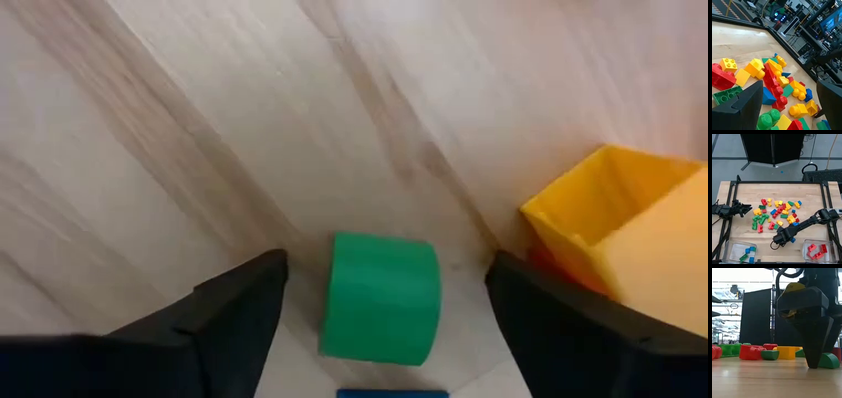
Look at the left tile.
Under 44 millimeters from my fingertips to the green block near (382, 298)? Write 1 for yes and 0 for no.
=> 1
